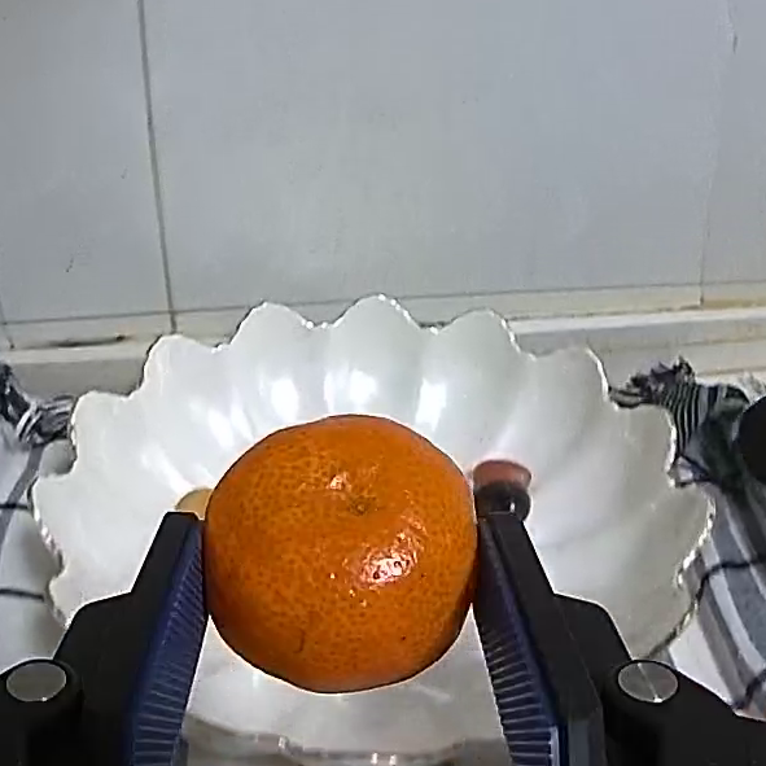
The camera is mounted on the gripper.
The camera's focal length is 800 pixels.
If the large orange mandarin were picked up and set down at the white scalloped bowl @ (x=618, y=533), it would have traveled across the image to the right.
Pushing the white scalloped bowl @ (x=618, y=533) to the large orange mandarin moves it, in depth from the camera, closer
